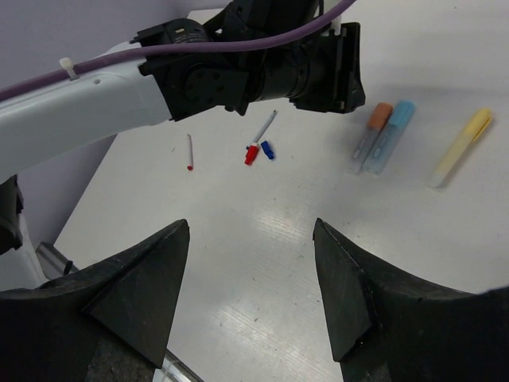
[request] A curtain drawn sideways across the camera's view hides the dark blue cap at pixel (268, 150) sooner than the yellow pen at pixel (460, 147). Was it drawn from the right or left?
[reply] left
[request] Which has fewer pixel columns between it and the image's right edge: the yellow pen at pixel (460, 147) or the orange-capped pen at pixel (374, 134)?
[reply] the yellow pen
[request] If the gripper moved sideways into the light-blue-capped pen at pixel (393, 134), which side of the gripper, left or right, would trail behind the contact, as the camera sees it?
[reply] left
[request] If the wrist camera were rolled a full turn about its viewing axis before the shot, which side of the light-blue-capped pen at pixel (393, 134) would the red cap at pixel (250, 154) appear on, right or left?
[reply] left
